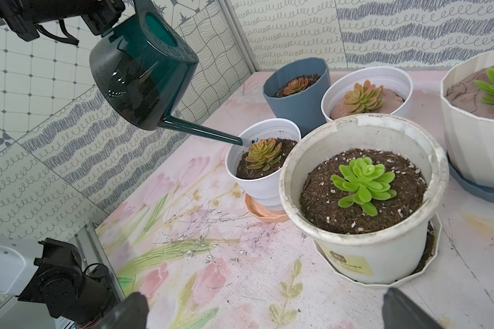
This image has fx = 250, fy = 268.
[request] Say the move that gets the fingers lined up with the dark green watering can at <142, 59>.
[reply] 19 centimetres left, then 5 centimetres up
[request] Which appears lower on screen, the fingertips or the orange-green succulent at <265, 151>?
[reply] the fingertips
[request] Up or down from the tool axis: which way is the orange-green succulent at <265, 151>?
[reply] down
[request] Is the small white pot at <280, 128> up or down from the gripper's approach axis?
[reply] down
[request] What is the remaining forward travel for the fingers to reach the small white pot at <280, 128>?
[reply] 35 centimetres
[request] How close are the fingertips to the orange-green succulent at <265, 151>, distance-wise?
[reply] 31 centimetres
